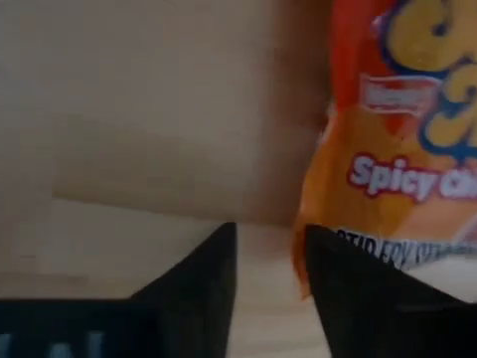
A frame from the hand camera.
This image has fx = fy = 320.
Question: I'm teleoperating. How do I nudge the gripper in its own frame to get to the orange-red Maruchan packet in millimeters? Digits only. Positive means right and up and forward.
Answer: (52, 19, 3)

